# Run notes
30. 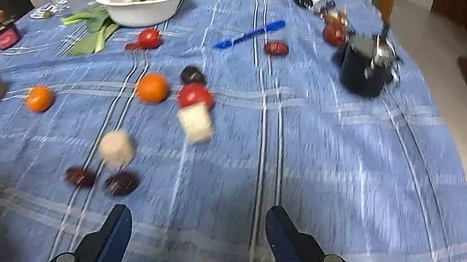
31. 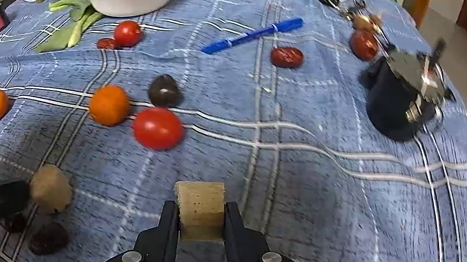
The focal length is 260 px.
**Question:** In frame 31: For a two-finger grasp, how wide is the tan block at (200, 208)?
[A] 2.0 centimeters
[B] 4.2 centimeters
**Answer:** [A] 2.0 centimeters

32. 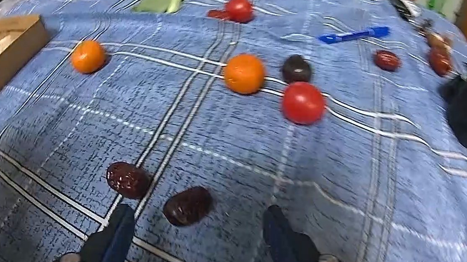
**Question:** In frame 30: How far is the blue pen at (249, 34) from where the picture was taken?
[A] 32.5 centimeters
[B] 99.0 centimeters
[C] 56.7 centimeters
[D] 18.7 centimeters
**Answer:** [A] 32.5 centimeters

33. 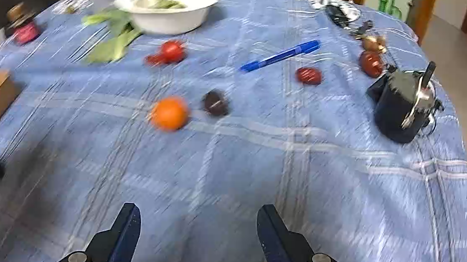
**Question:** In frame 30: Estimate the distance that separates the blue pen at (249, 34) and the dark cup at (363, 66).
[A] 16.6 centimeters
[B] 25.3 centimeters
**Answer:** [A] 16.6 centimeters

